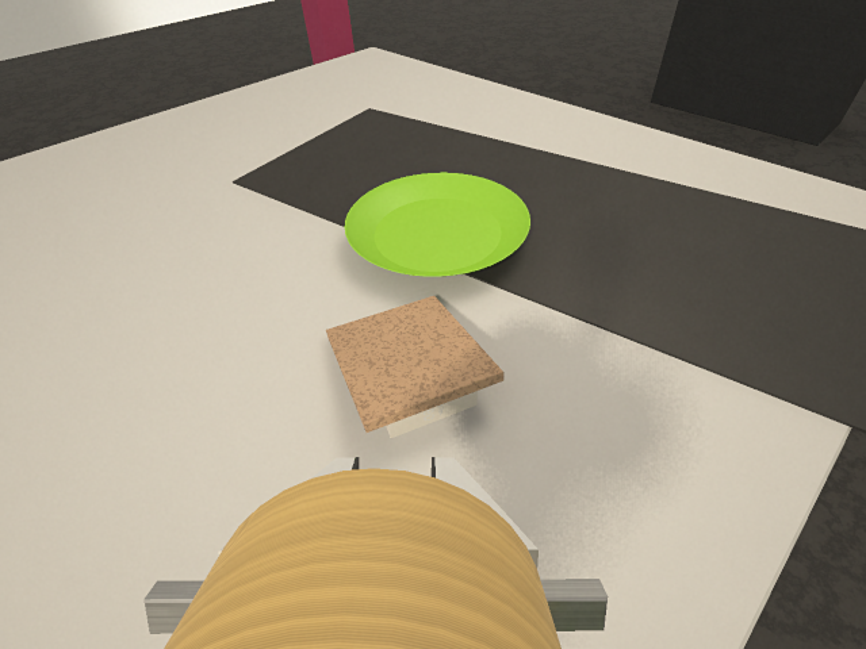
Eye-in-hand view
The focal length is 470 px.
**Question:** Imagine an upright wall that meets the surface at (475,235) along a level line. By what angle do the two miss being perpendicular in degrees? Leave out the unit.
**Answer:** 0

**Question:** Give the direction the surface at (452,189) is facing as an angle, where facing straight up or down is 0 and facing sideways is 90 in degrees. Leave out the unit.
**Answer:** 30

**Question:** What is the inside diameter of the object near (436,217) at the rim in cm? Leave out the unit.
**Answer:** 16.0

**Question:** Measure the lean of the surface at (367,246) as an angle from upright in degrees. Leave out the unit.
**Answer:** 59

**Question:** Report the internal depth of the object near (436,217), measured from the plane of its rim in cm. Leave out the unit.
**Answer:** 1.5

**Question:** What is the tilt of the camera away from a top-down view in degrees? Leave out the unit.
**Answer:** 45

